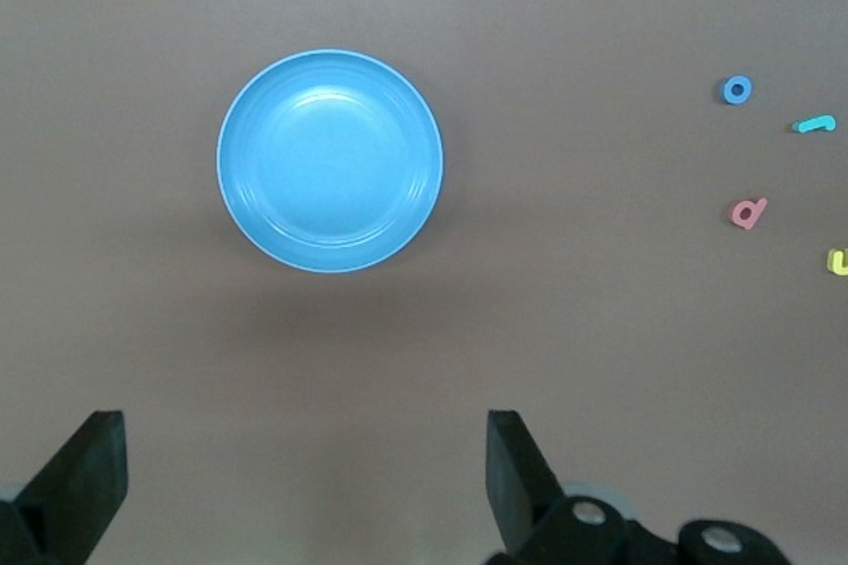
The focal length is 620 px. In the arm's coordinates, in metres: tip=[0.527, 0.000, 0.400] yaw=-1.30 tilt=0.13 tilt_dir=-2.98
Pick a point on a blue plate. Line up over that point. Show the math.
Blue plate: pixel (329, 160)
Spot straight below the gripper: (341, 167)
Error right in the picture ≈ -0.010 m
Error up in the picture ≈ 0.006 m
Picture right, in the arm's axes = (cos(yaw), sin(yaw)) = (cos(-1.30), sin(-1.30)) = (0.267, -0.964)
Picture up, in the arm's axes = (-sin(yaw), cos(yaw)) = (0.964, 0.267)
Move = error right * picture right + error up * picture up = -0.010 * (0.267, -0.964) + 0.006 * (0.964, 0.267) = (0.003, 0.011) m
Target = tip + move = (0.527, 0.000) + (0.003, 0.011) = (0.530, 0.011) m
Length of the move = sqrt(0.003^2 + 0.011^2) = 0.011 m
Lined up before the move (within 0.02 m)? 0.011 < 0.02, so yes
